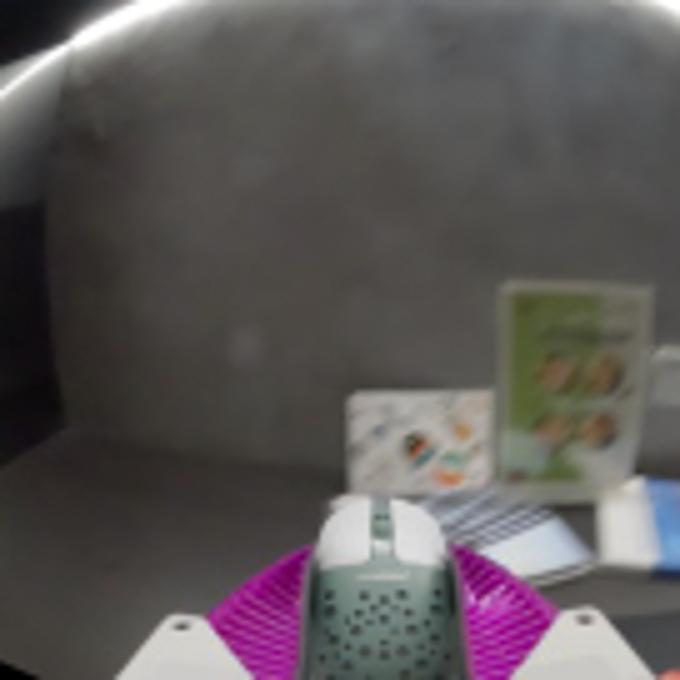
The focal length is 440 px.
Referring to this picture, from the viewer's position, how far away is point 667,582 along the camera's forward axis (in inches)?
13.78

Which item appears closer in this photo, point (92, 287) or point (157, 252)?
point (157, 252)

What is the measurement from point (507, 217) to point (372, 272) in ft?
0.71

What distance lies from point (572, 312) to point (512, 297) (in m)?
0.08

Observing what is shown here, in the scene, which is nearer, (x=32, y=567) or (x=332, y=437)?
(x=32, y=567)

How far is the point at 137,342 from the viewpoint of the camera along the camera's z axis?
771 millimetres

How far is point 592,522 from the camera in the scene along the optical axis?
0.50 m

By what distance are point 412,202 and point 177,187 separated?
0.41 m

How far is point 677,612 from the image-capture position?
295mm

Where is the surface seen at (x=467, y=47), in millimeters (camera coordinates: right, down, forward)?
(188, -471, 555)

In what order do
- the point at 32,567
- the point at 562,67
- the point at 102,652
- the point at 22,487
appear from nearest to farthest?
the point at 102,652 < the point at 32,567 < the point at 562,67 < the point at 22,487

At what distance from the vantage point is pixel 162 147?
2.306 feet

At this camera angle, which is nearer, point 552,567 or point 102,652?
point 102,652

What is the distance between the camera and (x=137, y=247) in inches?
29.18

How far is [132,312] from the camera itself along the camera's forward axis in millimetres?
763

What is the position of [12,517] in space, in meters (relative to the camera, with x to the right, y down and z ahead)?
(-0.539, 0.264, 0.505)

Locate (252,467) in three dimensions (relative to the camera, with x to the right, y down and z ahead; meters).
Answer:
(-0.154, 0.217, 0.726)

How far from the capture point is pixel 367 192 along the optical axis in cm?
63.1

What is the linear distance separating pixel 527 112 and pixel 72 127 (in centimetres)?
91.6

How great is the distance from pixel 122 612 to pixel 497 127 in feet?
2.62

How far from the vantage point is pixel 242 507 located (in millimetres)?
598

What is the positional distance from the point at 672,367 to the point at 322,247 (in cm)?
59.1

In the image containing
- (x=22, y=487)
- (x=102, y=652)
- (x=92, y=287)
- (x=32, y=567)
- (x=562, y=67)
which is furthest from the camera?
(x=92, y=287)
